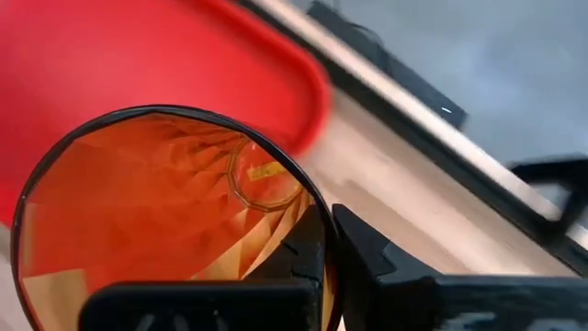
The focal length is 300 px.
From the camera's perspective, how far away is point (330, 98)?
32.9cm

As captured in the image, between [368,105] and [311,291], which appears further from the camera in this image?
[368,105]

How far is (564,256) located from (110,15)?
0.562 metres

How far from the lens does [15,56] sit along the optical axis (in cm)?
35.1

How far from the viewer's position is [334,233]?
8.7cm

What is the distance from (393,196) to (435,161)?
5.8 cm

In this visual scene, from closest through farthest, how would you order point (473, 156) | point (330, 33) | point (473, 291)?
point (473, 291) < point (473, 156) < point (330, 33)

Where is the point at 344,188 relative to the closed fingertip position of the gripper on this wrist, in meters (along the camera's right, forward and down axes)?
(0.039, 0.211, 0.007)

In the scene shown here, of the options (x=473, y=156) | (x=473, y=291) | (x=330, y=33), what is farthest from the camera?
(x=330, y=33)

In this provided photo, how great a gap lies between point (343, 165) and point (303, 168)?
0.142ft

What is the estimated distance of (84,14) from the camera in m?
0.351

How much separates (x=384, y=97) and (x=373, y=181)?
0.091m

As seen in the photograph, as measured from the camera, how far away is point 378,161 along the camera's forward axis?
0.320 meters

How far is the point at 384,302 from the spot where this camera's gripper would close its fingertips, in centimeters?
5.6

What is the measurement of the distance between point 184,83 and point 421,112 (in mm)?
266

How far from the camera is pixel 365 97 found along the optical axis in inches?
12.70

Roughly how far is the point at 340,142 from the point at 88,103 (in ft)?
0.972

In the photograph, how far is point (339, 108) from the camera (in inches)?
12.89

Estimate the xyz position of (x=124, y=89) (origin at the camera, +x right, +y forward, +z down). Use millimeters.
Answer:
(-205, 343, -87)

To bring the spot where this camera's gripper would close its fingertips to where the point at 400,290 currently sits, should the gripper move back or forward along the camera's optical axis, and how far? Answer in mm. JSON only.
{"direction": "back", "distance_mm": 59}

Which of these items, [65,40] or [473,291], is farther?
[65,40]

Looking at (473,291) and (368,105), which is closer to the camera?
(473,291)

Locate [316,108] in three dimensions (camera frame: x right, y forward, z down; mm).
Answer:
(19, 326, -61)

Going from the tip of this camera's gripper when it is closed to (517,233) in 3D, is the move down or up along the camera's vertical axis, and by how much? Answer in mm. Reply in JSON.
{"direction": "down", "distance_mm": 54}

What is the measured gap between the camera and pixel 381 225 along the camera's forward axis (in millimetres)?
315

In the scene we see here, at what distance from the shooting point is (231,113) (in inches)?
13.15

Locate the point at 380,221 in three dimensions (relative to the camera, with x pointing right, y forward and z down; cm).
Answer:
(8.7, 31.5, 6.1)
